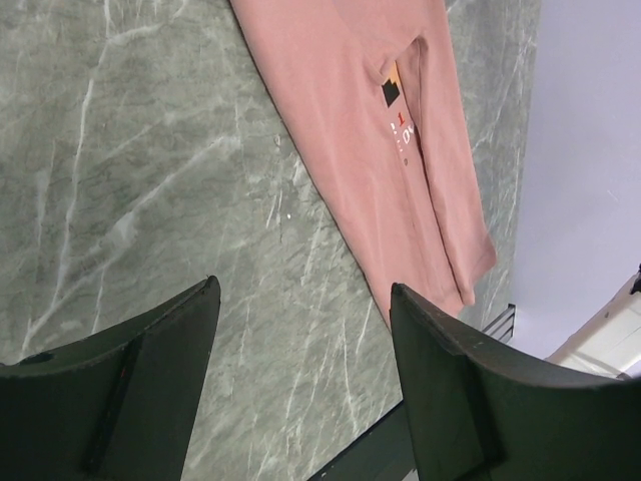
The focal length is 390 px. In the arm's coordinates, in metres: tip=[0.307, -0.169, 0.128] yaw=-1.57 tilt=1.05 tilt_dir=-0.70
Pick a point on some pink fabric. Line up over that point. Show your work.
Pink fabric: at (411, 222)
Spot straight below the gripper: (158, 251)
Error right in the picture ≈ 0.285 m
Error up in the picture ≈ -0.003 m
Picture right, in the arm's axes = (cos(yaw), sin(yaw)) = (cos(-1.57), sin(-1.57)) = (0.001, -1.000)
Picture up, in the arm's axes = (-sin(yaw), cos(yaw)) = (1.000, 0.001)
Move = error right × picture right + error up × picture up = 0.285 × (0.001, -1.000) + (-0.003) × (1.000, 0.001) = (-0.003, -0.285) m
New position = tip + move = (0.307, -0.169) + (-0.003, -0.285) = (0.304, -0.454) m
Distance to move = √((-0.003)² + (-0.285)²) = 0.285 m
Lined up already (within 0.02 m)? 0.285 ≥ 0.02, so no
